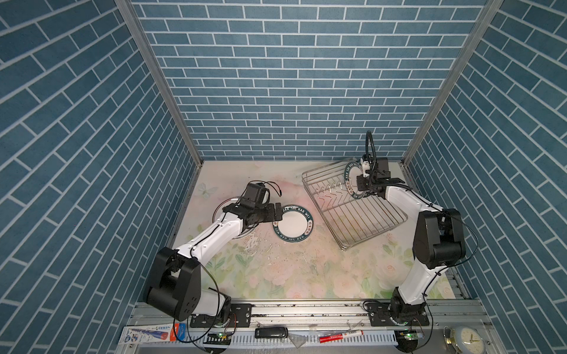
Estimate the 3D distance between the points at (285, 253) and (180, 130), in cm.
78.5
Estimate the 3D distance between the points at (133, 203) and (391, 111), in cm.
113.9
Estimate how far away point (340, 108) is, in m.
1.021
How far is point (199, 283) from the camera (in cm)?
45.2
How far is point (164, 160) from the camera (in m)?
0.946
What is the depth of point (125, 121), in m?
0.724
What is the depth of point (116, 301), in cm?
68.6
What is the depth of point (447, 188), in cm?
94.6
